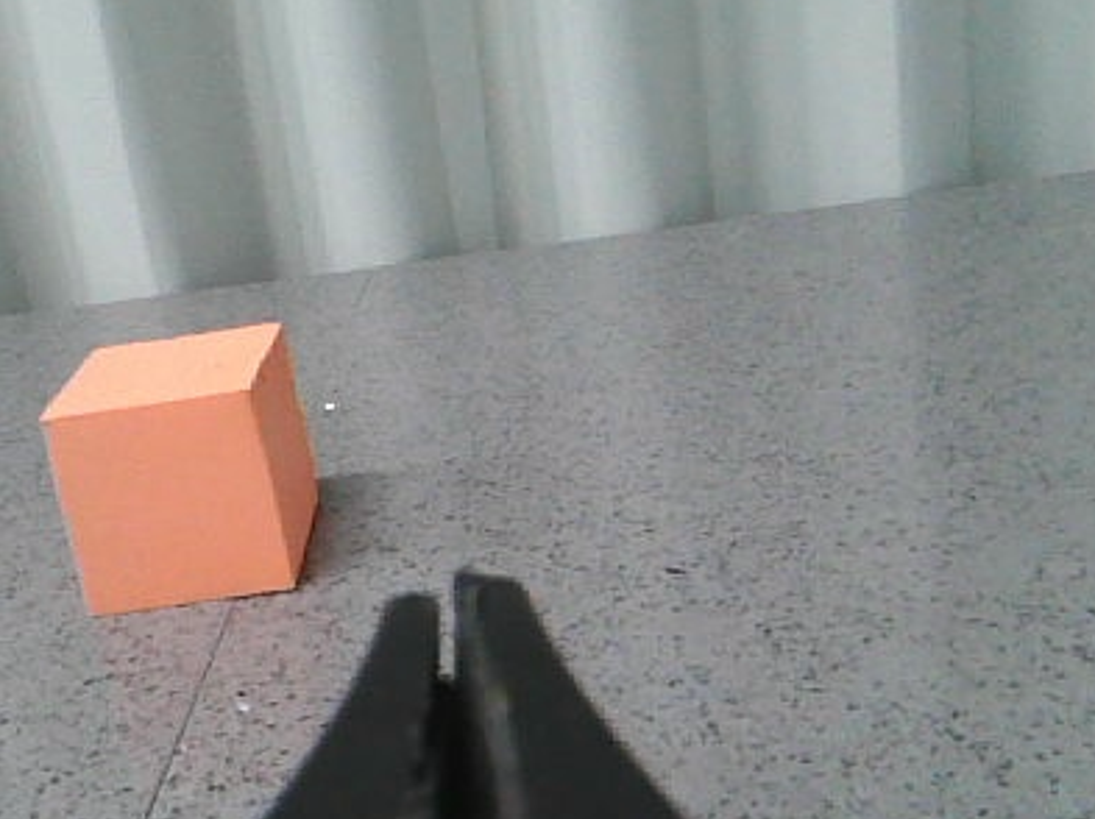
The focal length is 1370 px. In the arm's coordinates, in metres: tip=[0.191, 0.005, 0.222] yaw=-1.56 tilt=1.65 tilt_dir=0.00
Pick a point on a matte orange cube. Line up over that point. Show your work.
Matte orange cube: at (182, 463)
Going straight down, the gripper lands: below the image
Error right in the image ≈ -0.086 m
Error up in the image ≈ 0.250 m
Image right, in the arm's axes = (cos(yaw), sin(yaw)) = (cos(-1.56), sin(-1.56)) = (0.011, -1.000)
Image up, in the arm's axes = (-sin(yaw), cos(yaw)) = (1.000, 0.011)
Move = error right × image right + error up × image up = -0.086 × (0.011, -1.000) + 0.250 × (1.000, 0.011) = (0.249, 0.089) m
Target = tip + move = (0.191, 0.005) + (0.249, 0.089) = (0.440, 0.094) m
Distance to move = √(0.249² + 0.089²) = 0.264 m
Lined up before the move (within 0.02 m)? 0.264 ≥ 0.02, so no
